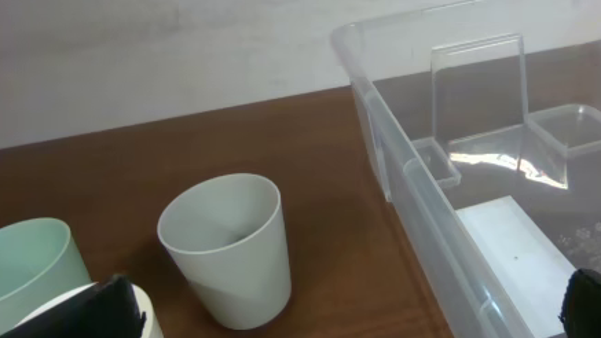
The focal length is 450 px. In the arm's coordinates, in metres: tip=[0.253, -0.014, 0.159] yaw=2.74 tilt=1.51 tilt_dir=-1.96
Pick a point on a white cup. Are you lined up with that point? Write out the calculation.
White cup: pixel (222, 220)
Where the gripper would land, going straight down: below the picture
Error right in the picture: about -0.114 m
Error up in the picture: about 0.183 m
Picture right, in the arm's axes = (cos(yaw), sin(yaw)) = (cos(2.74), sin(2.74)) = (-0.920, 0.391)
Picture up, in the arm's axes = (-sin(yaw), cos(yaw)) = (-0.391, -0.920)
Move = error right * picture right + error up * picture up = -0.114 * (-0.920, 0.391) + 0.183 * (-0.391, -0.920) = (0.033, -0.213) m
Goal = tip + move = (0.253, -0.014) + (0.033, -0.213) = (0.286, -0.227) m
Length of the move = sqrt(0.033^2 + (-0.213)^2) = 0.216 m
Lined up (within 0.02 m)? 0.216 >= 0.02, so no
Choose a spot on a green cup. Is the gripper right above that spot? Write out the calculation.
Green cup: pixel (19, 267)
Where the gripper would land, going straight down: below the picture
Error right in the picture: about -0.248 m
Error up in the picture: about 0.152 m
Picture right, in the arm's axes = (cos(yaw), sin(yaw)) = (cos(2.74), sin(2.74)) = (-0.920, 0.391)
Picture up, in the arm's axes = (-sin(yaw), cos(yaw)) = (-0.391, -0.920)
Move = error right * picture right + error up * picture up = -0.248 * (-0.920, 0.391) + 0.152 * (-0.391, -0.920) = (0.169, -0.237) m
Goal = tip + move = (0.253, -0.014) + (0.169, -0.237) = (0.422, -0.251) m
Length of the move = sqrt(0.169^2 + (-0.237)^2) = 0.291 m
Lined up (within 0.02 m)? 0.291 >= 0.02, so no
